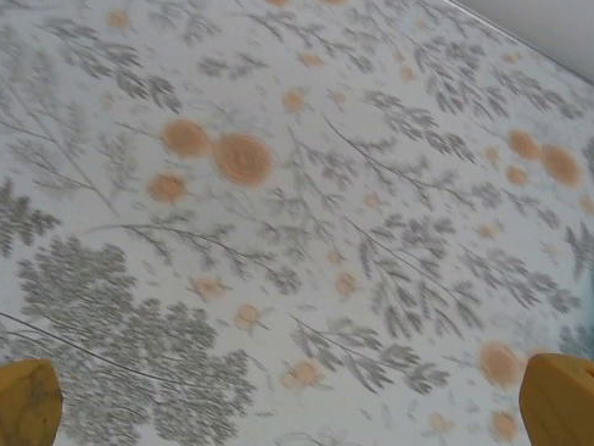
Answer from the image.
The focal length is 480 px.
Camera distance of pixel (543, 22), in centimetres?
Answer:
51.0 centimetres.
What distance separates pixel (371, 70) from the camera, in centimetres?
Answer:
39.9 centimetres.
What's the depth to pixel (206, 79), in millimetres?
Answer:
340 millimetres.
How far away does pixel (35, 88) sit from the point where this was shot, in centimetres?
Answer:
29.3 centimetres.
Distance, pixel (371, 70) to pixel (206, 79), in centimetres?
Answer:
14.3 centimetres.
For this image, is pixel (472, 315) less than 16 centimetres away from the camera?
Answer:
No.
